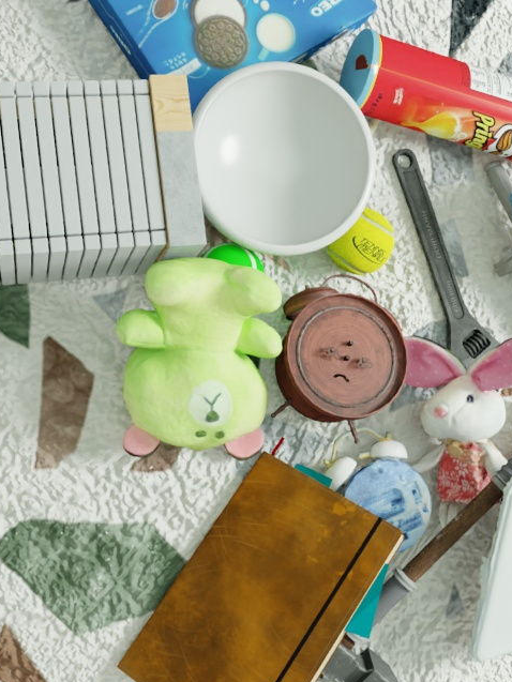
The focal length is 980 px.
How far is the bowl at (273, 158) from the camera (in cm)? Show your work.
Opposite edges: (284, 61), (284, 256)
Actual span across the view ≈ 18.2 cm
Span in the image = 256 - 61 = 195 px
Distance = focal length * actual span / span in the image = 980 * 18.2 / 195 = 91.5 cm
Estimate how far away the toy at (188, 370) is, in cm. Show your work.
Opposite edges: (198, 256), (198, 449)
Actual span across the view ≈ 17.0 cm
Span in the image = 449 - 256 = 193 px
Distance = focal length * actual span / span in the image = 980 * 17.0 / 193 = 86.3 cm
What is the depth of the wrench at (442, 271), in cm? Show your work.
Opposite edges: (392, 156), (478, 356)
Actual span across the view ≈ 22.3 cm
Span in the image = sqrt((478 - 392)^2 + (356 - 156)^2) = 218 px
Distance = focal length * actual span / span in the image = 980 * 22.3 / 218 = 100.2 cm
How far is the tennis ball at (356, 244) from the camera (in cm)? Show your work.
Opposite edges: (388, 220), (341, 269)
Actual span across the view ≈ 6.5 cm
Span in the image = sqrt((388 - 341)^2 + (269 - 220)^2) = 68 px
Distance = focal length * actual span / span in the image = 980 * 6.5 / 68 = 93.7 cm
